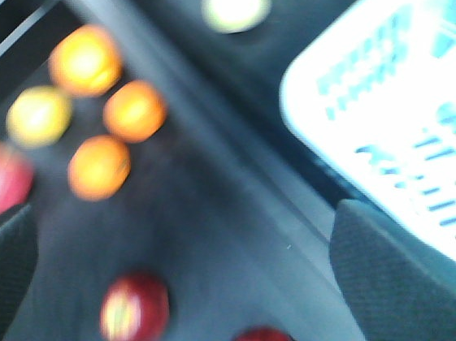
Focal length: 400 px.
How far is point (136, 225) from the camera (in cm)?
53.6
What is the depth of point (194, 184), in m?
0.524
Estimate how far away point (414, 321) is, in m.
0.081
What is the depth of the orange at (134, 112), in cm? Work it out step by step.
Actual size ~ 7.5 cm
Edge pixels: (116, 92), (153, 133)
Apparent size = sqrt((153 - 116)**2 + (133 - 92)**2) = 55 px
Depth = focal length * actual size / apparent size = 400 * 7.5 / 55 = 54.5 cm
